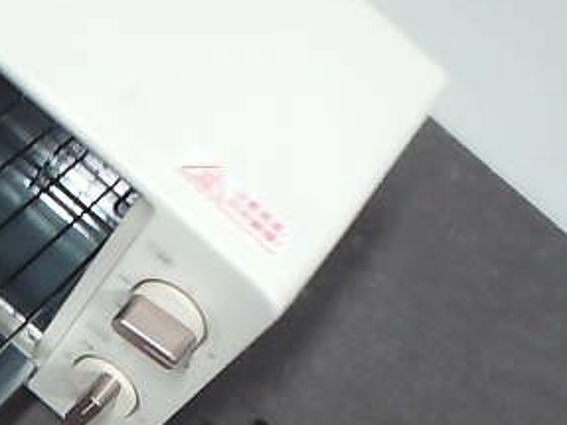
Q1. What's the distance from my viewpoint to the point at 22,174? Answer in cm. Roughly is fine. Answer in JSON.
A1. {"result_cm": 46}

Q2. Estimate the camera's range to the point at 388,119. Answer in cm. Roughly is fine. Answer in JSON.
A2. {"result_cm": 43}

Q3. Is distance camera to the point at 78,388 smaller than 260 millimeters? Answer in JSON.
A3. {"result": false}

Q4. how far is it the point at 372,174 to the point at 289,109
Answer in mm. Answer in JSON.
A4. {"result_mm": 48}

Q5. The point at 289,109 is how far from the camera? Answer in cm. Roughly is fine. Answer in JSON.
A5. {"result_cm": 40}

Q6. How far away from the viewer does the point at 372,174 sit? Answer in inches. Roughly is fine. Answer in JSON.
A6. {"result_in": 16}

